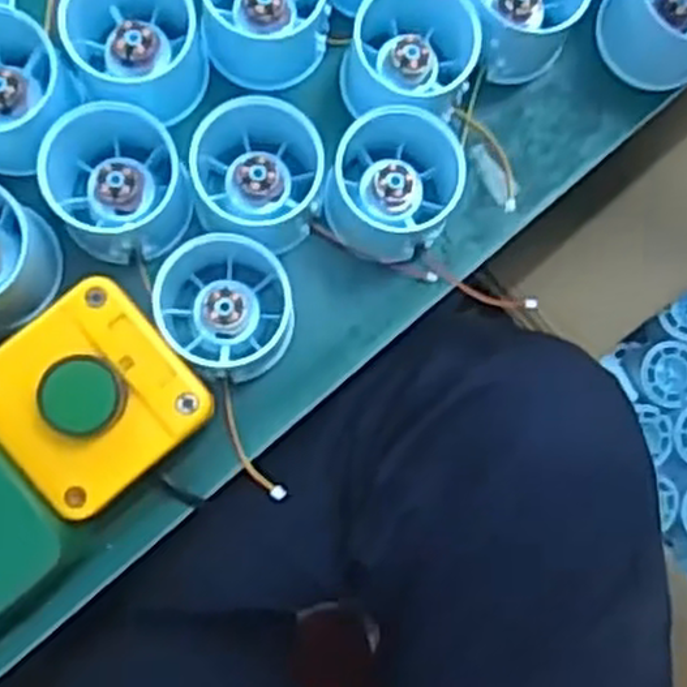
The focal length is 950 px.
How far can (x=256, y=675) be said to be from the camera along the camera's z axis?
21.60 inches

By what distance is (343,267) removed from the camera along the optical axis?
0.42m

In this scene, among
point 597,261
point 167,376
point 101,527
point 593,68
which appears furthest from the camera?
point 597,261

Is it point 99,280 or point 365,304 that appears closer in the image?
point 99,280

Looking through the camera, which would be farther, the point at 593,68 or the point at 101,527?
the point at 593,68

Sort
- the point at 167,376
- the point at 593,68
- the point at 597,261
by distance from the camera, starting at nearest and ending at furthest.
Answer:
1. the point at 167,376
2. the point at 593,68
3. the point at 597,261

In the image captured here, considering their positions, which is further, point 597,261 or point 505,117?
point 597,261

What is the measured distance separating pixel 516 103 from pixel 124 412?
225 mm

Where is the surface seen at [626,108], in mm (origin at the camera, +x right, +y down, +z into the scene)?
(131, -109, 435)

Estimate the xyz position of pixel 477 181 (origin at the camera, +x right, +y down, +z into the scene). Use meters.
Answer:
(0.061, -0.073, 0.426)

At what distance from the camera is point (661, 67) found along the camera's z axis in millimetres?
430

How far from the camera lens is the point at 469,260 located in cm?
42.3

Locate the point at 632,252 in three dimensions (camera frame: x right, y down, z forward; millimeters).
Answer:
(234, -74, 757)

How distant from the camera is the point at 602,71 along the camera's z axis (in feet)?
1.42

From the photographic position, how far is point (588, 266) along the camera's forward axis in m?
0.76

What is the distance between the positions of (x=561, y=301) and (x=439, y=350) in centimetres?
34.6

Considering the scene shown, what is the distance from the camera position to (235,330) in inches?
15.36

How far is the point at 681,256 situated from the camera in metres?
0.77

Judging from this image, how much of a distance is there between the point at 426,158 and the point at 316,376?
0.353ft

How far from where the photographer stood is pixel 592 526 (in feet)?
1.35

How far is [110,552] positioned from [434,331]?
0.17 m

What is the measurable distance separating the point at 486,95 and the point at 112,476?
0.23 meters

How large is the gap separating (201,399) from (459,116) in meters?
0.17
